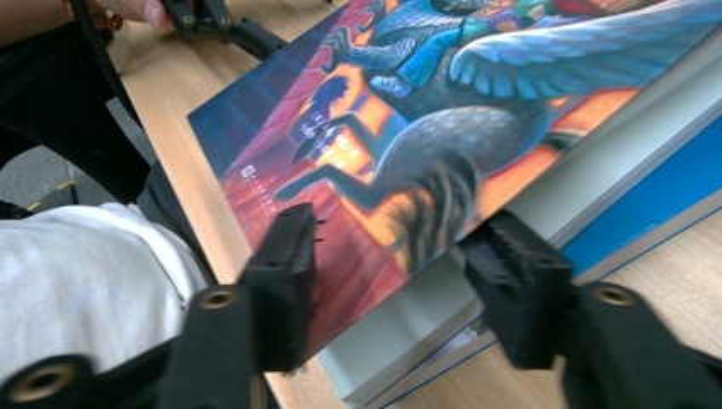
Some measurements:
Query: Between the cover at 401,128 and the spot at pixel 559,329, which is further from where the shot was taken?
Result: The cover at 401,128 is further away.
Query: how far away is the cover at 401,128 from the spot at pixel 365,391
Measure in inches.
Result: About 3.4 inches apart.
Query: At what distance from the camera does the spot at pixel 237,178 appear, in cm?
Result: About 16.0 centimeters from the camera.
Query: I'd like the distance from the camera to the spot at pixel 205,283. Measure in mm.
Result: 248 millimeters or so.
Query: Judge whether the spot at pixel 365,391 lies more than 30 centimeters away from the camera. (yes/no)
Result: no
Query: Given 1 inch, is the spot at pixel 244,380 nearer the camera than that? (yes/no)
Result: no
